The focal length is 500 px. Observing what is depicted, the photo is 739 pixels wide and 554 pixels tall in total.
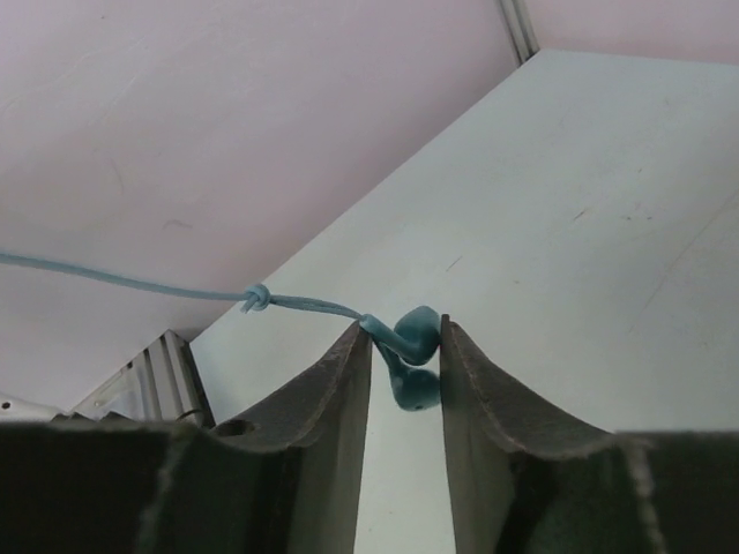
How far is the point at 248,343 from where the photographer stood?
2.109 feet

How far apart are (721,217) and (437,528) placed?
35.3 centimetres

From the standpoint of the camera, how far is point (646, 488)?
0.096ft

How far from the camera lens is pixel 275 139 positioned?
2.336 ft

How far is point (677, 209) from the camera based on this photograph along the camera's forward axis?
0.439 m

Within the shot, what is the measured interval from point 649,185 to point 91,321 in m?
0.715

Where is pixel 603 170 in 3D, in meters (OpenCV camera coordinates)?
(0.255, -0.117, 0.523)

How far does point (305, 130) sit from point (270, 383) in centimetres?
36.5

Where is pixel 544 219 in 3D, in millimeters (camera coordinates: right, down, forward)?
(188, -61, 520)

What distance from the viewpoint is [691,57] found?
0.572 metres

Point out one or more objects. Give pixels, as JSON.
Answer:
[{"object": "plug", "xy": [415, 353]}, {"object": "cable", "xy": [89, 276]}]

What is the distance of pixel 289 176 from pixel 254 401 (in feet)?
1.107

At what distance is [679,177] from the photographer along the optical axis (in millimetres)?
462

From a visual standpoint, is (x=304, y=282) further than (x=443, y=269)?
Yes

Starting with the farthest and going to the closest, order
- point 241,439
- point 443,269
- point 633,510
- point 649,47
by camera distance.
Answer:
point 649,47 → point 443,269 → point 241,439 → point 633,510

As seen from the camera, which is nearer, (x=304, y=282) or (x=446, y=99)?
(x=304, y=282)

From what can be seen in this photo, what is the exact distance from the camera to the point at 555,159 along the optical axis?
57.6 centimetres

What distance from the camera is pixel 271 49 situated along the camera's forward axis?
660 mm
